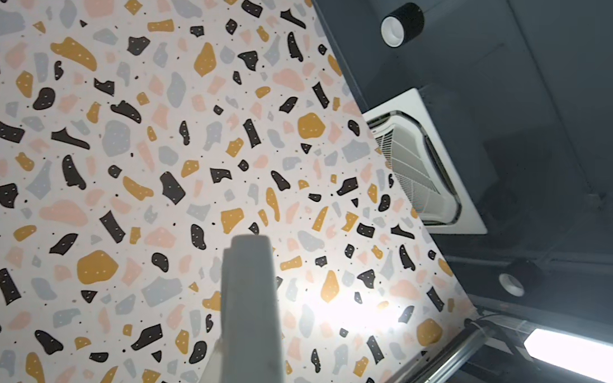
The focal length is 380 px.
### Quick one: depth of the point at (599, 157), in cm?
257.7 cm

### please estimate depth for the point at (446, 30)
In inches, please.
116.2 in

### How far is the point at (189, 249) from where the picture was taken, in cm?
68.5 cm

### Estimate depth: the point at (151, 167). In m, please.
0.664 m

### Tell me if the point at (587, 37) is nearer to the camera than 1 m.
No

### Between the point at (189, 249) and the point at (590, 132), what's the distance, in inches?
105.4 in

